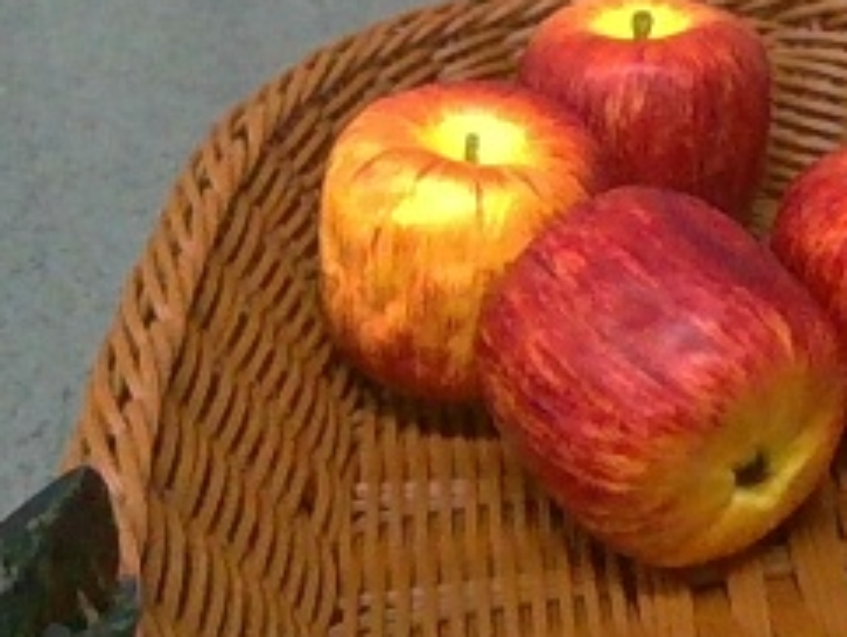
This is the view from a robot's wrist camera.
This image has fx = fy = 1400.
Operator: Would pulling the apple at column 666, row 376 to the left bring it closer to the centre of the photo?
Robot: Yes
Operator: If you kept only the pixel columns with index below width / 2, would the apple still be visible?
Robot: No
